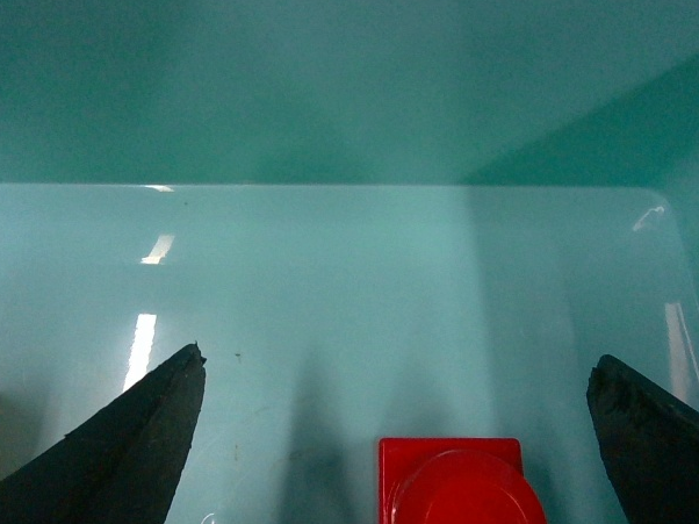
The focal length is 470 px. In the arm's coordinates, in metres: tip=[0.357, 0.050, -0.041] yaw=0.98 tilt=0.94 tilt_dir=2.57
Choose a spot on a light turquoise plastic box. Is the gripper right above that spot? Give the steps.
Light turquoise plastic box: pixel (325, 85)
Where the gripper would land: (389, 389)
Error right in the image ≈ -0.017 m
Error up in the image ≈ 0.070 m
Image right, in the arm's axes = (cos(yaw), sin(yaw)) = (cos(0.98), sin(0.98)) = (0.557, 0.830)
Image up, in the arm's axes = (-sin(yaw), cos(yaw)) = (-0.830, 0.557)
Move = error right × image right + error up × image up = -0.017 × (0.557, 0.830) + 0.070 × (-0.830, 0.557) = (-0.068, 0.025) m
New position = tip + move = (0.357, 0.050) + (-0.068, 0.025) = (0.289, 0.075) m
Distance to move = √((-0.068)² + 0.025²) = 0.072 m
Lined up (within 0.02 m)? 0.072 ≥ 0.02, so no
